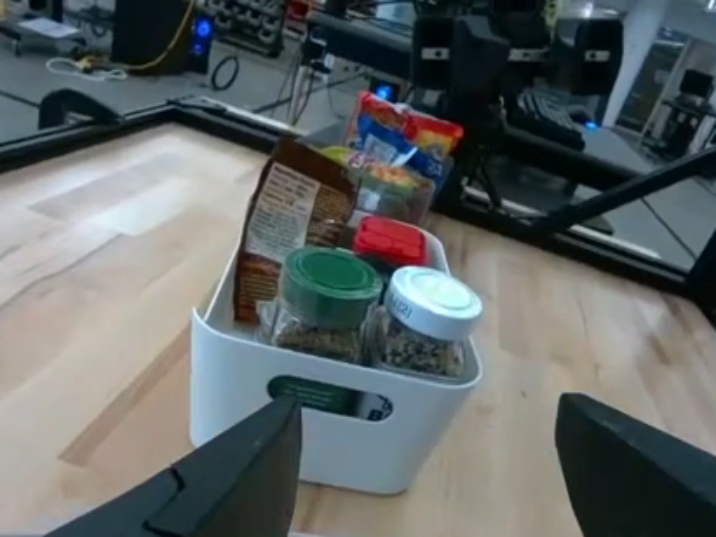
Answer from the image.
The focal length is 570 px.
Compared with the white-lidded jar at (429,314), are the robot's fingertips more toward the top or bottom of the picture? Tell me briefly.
The robot's fingertips are nearer the bottom of the picture than the white-lidded jar at (429,314).
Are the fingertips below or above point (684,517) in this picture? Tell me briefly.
In the picture, the fingertips are above point (684,517).
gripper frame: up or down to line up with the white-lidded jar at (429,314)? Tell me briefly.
Go down.
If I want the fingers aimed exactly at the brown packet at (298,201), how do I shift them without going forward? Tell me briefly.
The move is 0.066 m left and 0.001 m up.
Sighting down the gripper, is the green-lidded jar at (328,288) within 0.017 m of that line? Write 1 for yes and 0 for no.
0
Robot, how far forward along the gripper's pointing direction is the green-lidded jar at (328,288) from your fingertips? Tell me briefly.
I'd say 0.126 m.
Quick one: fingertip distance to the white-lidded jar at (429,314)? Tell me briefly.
About 0.137 m.
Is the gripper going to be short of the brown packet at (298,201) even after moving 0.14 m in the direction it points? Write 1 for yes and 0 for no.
1
